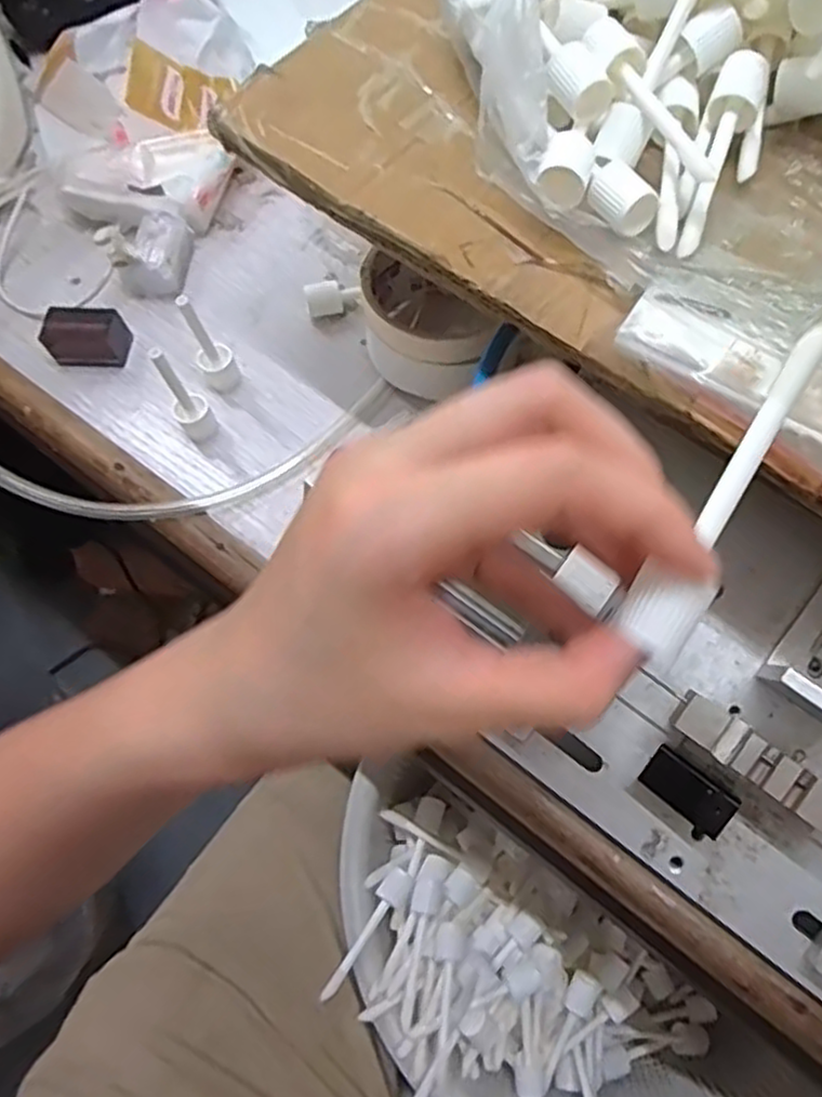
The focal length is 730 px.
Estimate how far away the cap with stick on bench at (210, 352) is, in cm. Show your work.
Endpoints: (187, 295), (224, 392)
Physical size ≈ 5.5 cm
Size in the image = √((224 - 187)² + (392 - 295)²) = 104 px
Distance from the camera = focal length × physical size / size in the image = 730 × 5.5 / 104 = 38.6 cm
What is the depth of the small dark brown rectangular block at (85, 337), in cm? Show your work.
Endpoints: (37, 336), (133, 339)
Physical size ≈ 5.4 cm
Size in the image = √((133 - 37)² + (339 - 336)²) = 96 px
Distance from the camera = focal length × physical size / size in the image = 730 × 5.4 / 96 = 41.1 cm
